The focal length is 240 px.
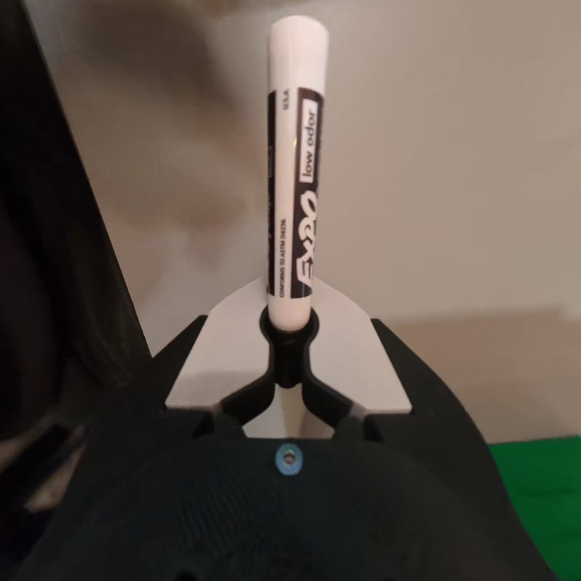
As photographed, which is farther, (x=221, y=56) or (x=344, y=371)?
(x=221, y=56)

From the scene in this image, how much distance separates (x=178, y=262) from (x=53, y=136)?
129mm

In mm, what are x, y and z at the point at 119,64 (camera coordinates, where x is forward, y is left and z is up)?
(152, 106, 141)

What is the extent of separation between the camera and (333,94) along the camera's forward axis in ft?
0.530

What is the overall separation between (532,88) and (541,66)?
0.013 meters

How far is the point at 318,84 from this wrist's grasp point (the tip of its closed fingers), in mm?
92

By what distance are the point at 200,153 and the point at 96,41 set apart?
0.272ft

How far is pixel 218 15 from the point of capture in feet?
0.485

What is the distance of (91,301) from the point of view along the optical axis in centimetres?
22.5

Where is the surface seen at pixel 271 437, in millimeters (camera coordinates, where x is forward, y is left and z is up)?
(232, 18, -140)

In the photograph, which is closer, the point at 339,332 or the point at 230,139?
the point at 339,332

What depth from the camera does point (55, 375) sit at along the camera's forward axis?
9.54 inches

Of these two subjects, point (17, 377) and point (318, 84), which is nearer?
point (318, 84)

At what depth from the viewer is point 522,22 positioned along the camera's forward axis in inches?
6.11

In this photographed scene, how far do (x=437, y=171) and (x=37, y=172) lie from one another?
0.299 meters

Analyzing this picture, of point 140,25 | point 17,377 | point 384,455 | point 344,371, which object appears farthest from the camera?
point 17,377

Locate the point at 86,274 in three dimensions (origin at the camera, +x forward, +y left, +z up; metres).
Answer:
(0.214, 0.179, 0.014)

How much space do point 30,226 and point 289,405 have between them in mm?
262

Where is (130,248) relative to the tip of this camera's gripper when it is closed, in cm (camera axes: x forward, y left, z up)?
(3.5, 11.8, 2.4)

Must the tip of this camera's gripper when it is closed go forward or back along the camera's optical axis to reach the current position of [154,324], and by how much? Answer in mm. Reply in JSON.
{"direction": "forward", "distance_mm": 51}

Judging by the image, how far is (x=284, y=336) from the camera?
9.4cm

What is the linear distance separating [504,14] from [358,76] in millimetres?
97

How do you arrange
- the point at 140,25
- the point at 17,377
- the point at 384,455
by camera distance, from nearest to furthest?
the point at 384,455 → the point at 140,25 → the point at 17,377

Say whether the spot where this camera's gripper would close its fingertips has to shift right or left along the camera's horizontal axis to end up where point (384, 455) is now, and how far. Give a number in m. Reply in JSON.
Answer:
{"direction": "right", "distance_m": 0.020}

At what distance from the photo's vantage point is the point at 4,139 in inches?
7.05

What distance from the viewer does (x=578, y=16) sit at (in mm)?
155

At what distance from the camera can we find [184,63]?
0.153 m
